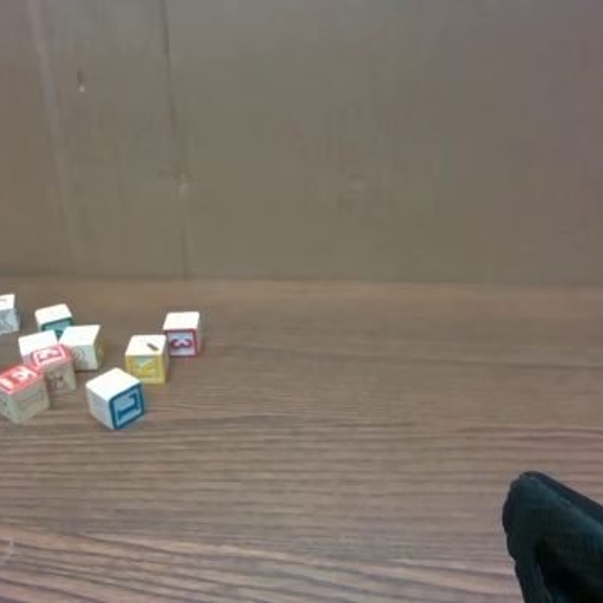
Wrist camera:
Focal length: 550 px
1. Relative to the lettered cube near (x=148, y=350), does the gripper go away from or toward it when sliding slightly right in the camera's view?
away from
2. Would the lettered cube near (x=148, y=350) get closer to the centre if the camera's view shifted right?
no
